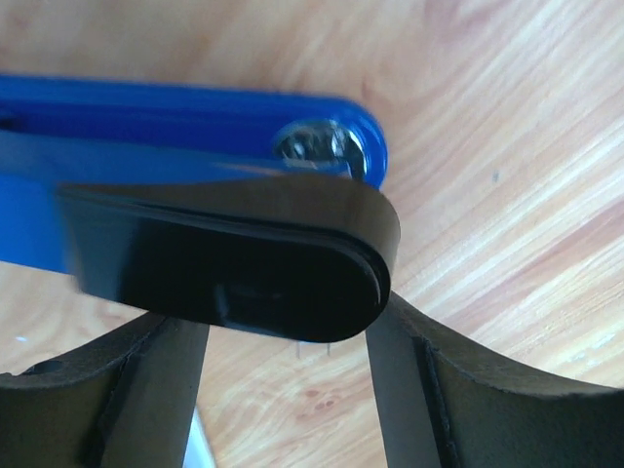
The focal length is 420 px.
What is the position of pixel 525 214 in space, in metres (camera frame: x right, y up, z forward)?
(0.071, 0.007, 0.143)

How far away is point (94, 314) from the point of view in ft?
0.531

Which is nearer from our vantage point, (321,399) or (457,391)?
(457,391)

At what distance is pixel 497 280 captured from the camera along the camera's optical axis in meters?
0.159

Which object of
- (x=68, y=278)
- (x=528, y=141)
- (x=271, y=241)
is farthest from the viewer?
(x=68, y=278)

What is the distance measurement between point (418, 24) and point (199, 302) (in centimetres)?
8.8

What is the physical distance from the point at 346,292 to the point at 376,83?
0.226 ft

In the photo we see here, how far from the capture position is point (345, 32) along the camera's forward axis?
0.361 feet

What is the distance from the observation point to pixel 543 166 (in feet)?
0.439

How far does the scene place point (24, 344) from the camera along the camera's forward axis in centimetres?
17.0

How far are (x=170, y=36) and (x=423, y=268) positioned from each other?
11.1 centimetres

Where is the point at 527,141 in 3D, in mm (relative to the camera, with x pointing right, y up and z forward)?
(64, 28, 129)

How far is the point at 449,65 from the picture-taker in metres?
0.116

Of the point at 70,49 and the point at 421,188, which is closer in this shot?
the point at 70,49

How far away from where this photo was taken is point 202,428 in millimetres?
206

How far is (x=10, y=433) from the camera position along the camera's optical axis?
0.045 metres

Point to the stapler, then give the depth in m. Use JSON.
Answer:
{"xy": [163, 121], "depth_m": 0.110}
